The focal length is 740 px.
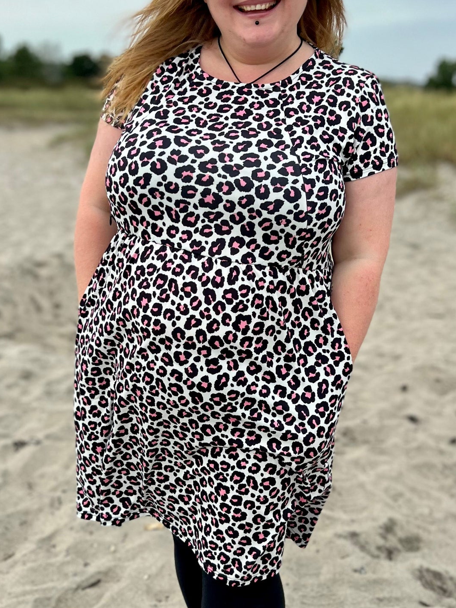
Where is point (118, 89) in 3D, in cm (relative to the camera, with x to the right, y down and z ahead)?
(-25, -48, 167)

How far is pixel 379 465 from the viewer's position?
11.3 ft

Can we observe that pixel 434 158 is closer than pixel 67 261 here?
No

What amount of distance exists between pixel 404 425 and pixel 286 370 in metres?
2.60

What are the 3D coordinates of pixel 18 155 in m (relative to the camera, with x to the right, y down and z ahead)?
(-4.17, -2.96, 14.68)

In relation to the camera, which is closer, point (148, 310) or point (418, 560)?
point (148, 310)

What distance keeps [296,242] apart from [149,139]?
0.35 metres

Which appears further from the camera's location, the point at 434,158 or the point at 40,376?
the point at 434,158

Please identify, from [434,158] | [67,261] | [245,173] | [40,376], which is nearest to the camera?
[245,173]

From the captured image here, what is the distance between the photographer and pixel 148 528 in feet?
9.42

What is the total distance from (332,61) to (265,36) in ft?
0.50

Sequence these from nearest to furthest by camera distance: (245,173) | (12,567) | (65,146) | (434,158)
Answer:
(245,173) → (12,567) → (434,158) → (65,146)

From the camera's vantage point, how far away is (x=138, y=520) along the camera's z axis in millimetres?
2906

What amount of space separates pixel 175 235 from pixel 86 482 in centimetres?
67

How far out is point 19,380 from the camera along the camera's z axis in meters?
4.08

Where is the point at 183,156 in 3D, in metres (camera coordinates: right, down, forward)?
(-0.08, -0.27, 1.36)

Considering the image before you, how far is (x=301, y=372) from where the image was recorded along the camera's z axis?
141 centimetres

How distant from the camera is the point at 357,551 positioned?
278 centimetres

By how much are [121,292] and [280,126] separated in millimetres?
446

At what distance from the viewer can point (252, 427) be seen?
1410mm

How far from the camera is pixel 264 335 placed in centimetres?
138

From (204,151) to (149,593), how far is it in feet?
5.67

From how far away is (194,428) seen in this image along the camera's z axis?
4.77 ft
